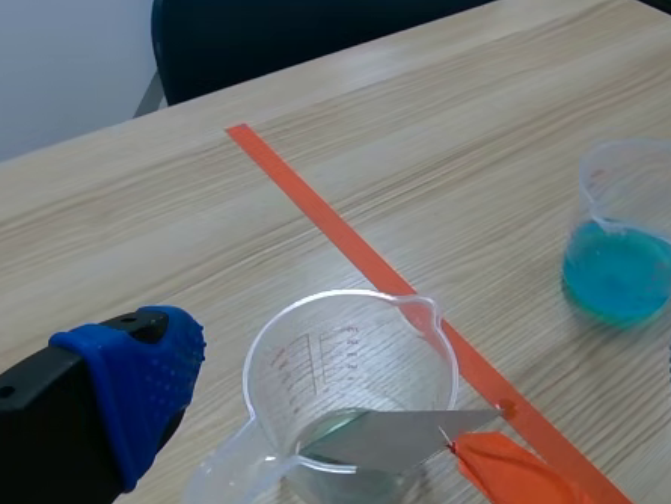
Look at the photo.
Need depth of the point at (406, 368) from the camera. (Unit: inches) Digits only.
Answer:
11.7
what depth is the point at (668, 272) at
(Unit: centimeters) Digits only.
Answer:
33.5
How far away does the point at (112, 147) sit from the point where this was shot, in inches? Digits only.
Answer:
20.8
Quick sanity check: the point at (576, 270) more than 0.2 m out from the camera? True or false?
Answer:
true
